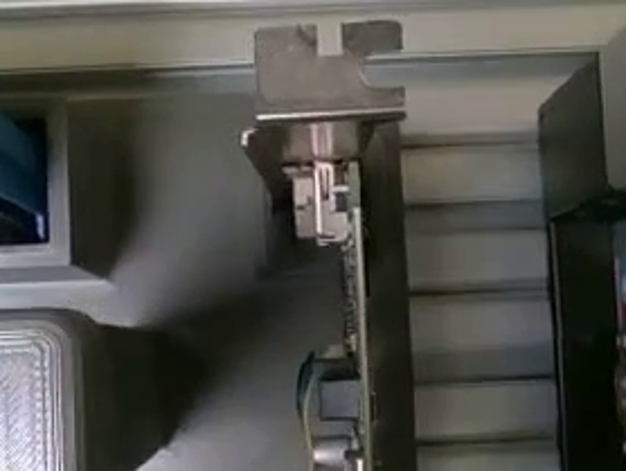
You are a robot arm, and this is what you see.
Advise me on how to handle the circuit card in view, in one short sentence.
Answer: Hold it by its edges or its bracket, and avoid touching the components.
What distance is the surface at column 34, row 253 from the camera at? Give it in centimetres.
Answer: 18.8cm
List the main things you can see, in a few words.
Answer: Metal bracket, circuit card, grey panel with slats
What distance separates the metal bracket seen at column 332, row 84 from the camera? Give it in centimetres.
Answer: 11.2cm
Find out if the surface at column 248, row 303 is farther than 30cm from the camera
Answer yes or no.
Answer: no
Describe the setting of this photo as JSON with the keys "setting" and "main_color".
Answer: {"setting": "what looks like the inside of a computer case", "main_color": "grey"}
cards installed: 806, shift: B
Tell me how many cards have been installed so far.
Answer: 806 cards
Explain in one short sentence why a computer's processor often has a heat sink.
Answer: A heat sink draws heat away from the processor so that it doesn't overheat.
